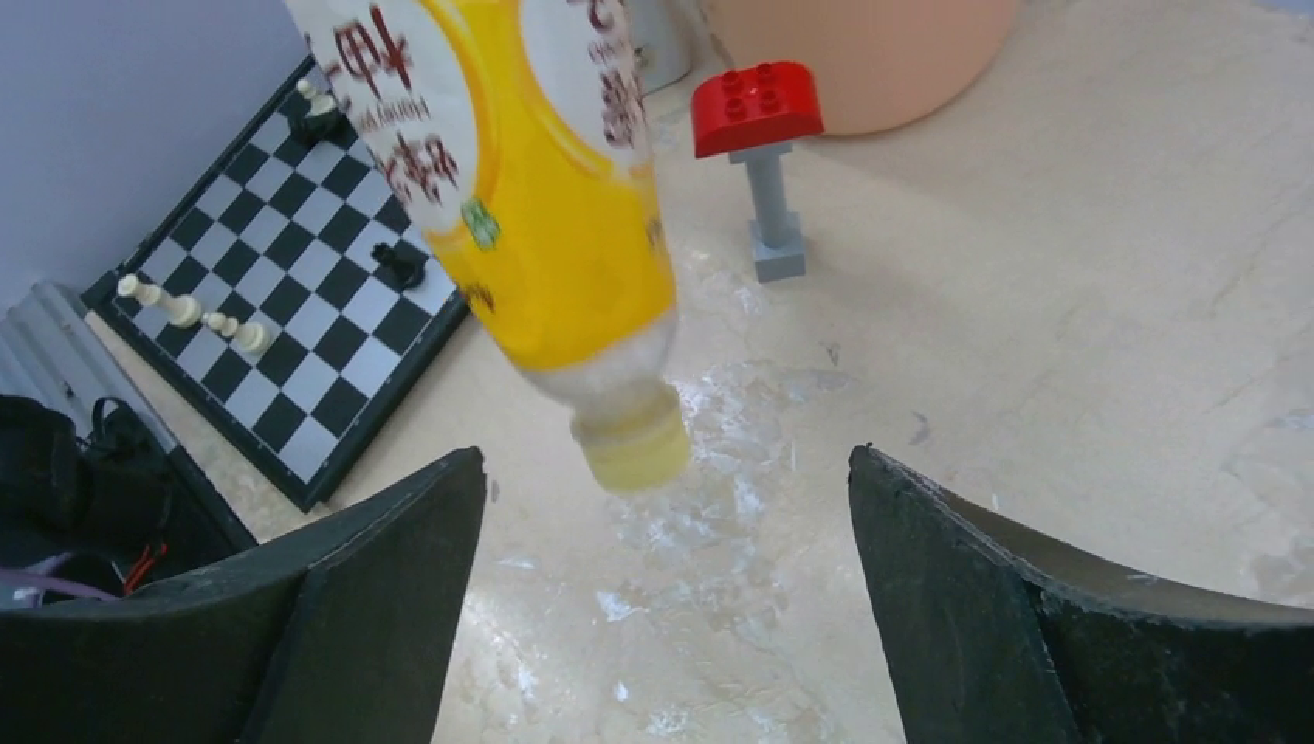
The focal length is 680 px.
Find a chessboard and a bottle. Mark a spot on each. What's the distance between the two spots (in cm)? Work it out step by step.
Chessboard: pixel (262, 244), depth ≈ 54.4 cm
Bottle: pixel (485, 86), depth ≈ 12.3 cm
Difference in the image plane ≈ 30.4 cm
Depth difference = 54.4 - 12.3 = 42.1 cm
Total distance = sqrt(difference in the image plane^2 + depth difference^2) = sqrt(30.4^2 + 42.1^2) = 51.9 cm
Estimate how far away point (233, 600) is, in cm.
6.9
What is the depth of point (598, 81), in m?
0.132
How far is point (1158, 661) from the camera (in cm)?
5.4
